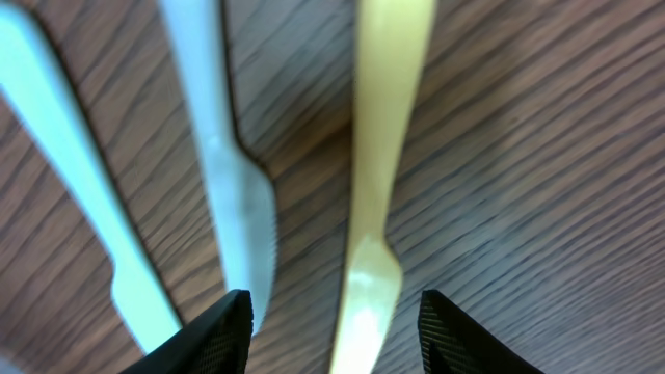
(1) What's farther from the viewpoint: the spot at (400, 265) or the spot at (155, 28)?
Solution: The spot at (400, 265).
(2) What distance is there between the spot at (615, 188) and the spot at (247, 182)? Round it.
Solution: 5 inches.
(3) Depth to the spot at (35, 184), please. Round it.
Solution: 5 inches.
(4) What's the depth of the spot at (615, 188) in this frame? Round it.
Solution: 5 inches.
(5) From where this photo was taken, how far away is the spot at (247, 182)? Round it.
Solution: 5 inches.
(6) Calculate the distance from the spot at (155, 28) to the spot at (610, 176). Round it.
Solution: 6 inches.
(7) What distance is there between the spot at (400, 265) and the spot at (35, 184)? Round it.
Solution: 6 inches.
